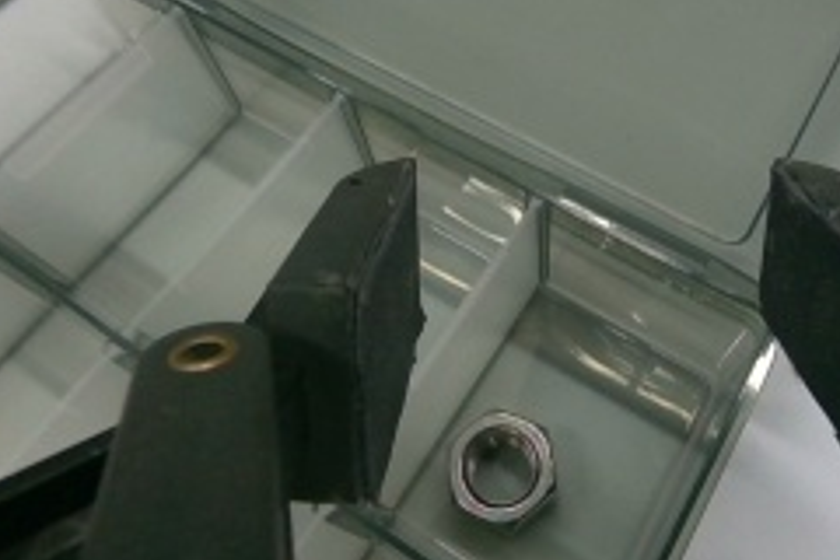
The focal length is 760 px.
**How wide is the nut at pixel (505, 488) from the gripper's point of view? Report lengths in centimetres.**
2.1 centimetres wide.

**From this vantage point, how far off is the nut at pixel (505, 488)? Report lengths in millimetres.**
About 155 millimetres.

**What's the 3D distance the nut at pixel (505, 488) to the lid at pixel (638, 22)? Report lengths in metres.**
It's about 0.130 metres.

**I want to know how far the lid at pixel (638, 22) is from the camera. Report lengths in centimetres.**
I'd say 21.8 centimetres.

